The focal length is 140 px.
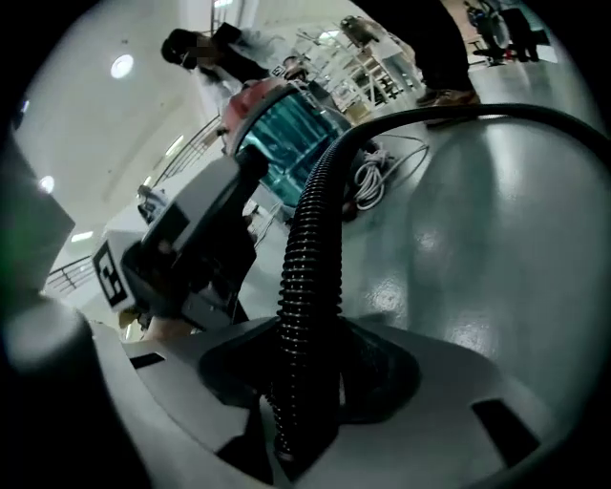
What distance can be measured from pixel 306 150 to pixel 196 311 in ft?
1.249

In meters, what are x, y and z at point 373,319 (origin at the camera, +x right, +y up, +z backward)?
(0.086, -0.098, -0.173)

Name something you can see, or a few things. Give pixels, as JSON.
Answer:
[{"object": "hose", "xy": [311, 278]}, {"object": "floor", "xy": [495, 239]}]

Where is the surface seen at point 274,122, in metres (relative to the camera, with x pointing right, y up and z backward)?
(-0.083, 0.292, -0.272)

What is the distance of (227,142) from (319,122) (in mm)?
255

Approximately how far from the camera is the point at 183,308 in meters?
0.105

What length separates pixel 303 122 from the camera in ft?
0.934

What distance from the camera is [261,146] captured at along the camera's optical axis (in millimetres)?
307

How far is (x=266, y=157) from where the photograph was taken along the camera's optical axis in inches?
12.90

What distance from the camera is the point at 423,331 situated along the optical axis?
12.1cm

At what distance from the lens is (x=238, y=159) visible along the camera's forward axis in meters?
0.298

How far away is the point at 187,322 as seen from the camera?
0.360 ft

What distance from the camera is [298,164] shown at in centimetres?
33.3

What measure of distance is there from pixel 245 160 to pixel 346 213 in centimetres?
27.2

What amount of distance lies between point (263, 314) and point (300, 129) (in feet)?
1.582
